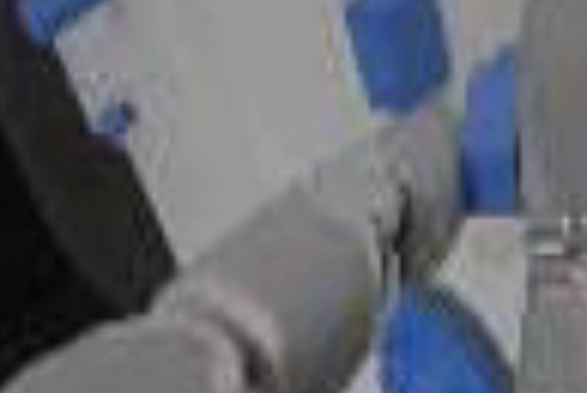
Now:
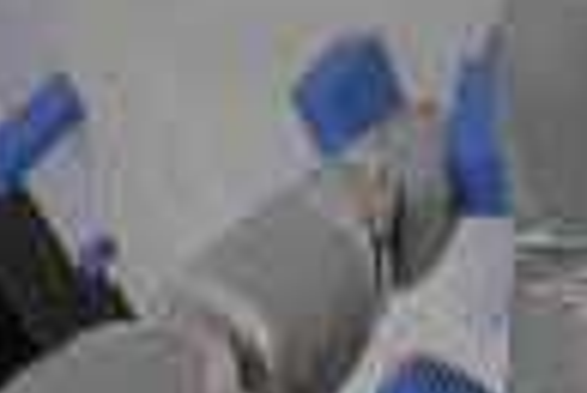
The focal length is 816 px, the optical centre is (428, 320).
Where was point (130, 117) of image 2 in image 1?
out of view
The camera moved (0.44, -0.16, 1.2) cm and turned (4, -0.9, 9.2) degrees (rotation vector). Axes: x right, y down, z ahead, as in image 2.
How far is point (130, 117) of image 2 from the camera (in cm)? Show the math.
Match in image 1: out of view, so can't triangulate
Estimated depth: about 25.6 cm
